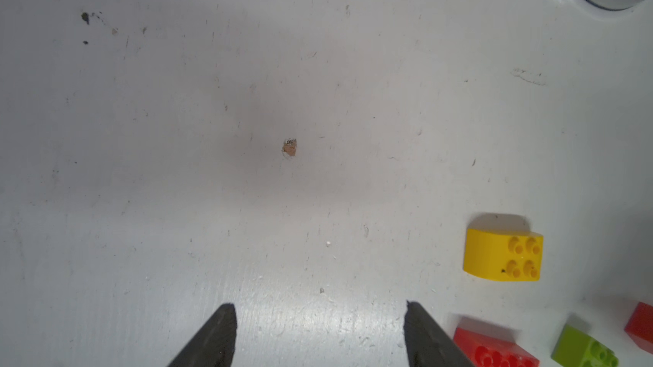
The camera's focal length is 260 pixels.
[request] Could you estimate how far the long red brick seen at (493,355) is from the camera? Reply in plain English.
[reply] Measured from the camera, the long red brick seen at (493,355) is 193 millimetres away.
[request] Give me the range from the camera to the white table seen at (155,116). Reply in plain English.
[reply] The camera is separated from the white table by 154 millimetres.
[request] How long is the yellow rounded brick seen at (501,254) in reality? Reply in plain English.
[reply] Physically, the yellow rounded brick seen at (501,254) is about 58 millimetres in length.
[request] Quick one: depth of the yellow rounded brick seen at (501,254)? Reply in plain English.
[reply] The distance between the lens and the yellow rounded brick seen at (501,254) is 188 millimetres.
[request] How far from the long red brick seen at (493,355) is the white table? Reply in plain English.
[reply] The estimated distance from the long red brick seen at (493,355) to the white table is 285 millimetres.
